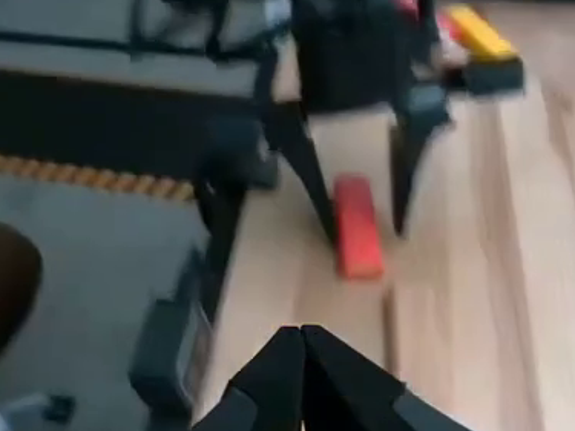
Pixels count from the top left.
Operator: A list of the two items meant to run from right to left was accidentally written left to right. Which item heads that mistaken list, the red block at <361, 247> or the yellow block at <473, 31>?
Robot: The red block
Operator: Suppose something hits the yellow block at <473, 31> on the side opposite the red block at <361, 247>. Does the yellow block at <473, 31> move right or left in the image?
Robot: Left
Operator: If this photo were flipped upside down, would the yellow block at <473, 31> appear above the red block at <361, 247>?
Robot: No
